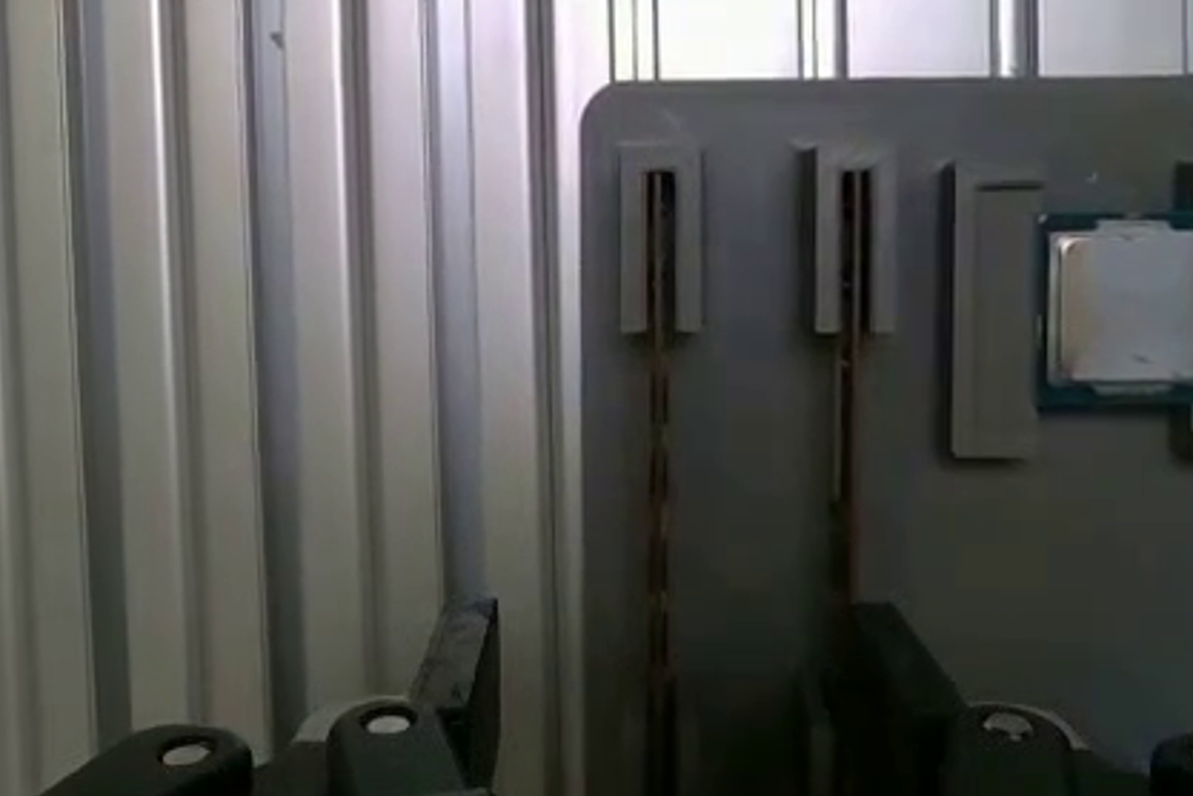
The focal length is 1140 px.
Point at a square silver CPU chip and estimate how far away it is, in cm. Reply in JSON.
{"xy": [1134, 304], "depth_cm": 21.4}
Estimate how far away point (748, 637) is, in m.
0.23
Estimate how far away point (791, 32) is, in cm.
23.3
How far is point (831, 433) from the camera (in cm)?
23.0
